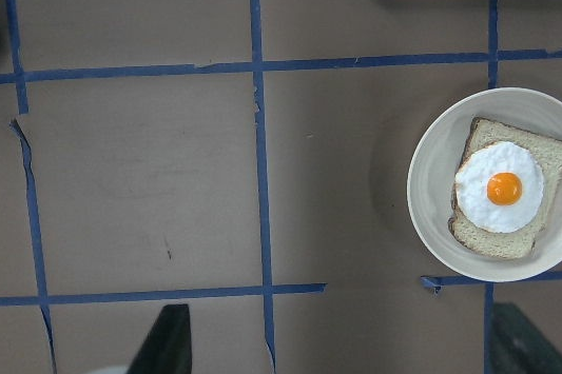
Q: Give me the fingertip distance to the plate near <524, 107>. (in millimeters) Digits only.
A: 408
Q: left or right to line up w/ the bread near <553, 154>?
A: right
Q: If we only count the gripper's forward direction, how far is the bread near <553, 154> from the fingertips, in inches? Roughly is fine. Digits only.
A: 13
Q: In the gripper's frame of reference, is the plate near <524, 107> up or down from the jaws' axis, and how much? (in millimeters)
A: 55 up
